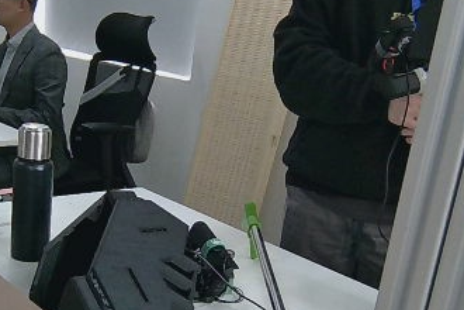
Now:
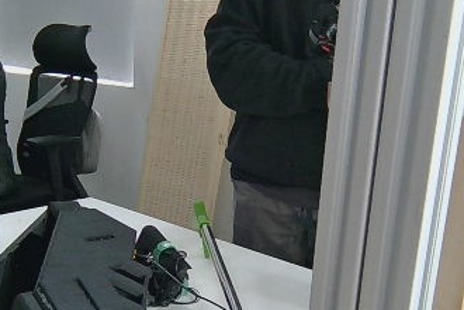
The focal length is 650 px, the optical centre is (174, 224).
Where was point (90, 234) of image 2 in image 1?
[144, 225]
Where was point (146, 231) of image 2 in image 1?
[197, 227]
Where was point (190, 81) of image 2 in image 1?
[248, 79]
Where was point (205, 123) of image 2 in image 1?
[259, 123]
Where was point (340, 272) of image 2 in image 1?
[406, 291]
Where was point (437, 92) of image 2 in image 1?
out of view
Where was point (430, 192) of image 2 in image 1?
out of view
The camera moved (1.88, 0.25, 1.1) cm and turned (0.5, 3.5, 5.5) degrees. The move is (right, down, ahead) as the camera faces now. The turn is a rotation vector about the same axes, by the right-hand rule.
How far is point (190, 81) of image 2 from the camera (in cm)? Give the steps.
In image 1: (248, 79)
Lens distortion: small
Corrected for the turn = (248, 79) rotated by (-0.5, -3.5, -5.5) degrees = (194, 81)
Parallax in x = 194 - 190 = 4 px, too small to triangulate
Estimated depth ≈ 272.0 cm
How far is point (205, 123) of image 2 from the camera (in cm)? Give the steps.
In image 1: (259, 123)
Lens distortion: small
Corrected for the turn = (259, 123) rotated by (-0.5, -3.5, -5.5) degrees = (209, 124)
Parallax in x = 209 - 205 = 4 px, too small to triangulate
Estimated depth ≈ 268.9 cm
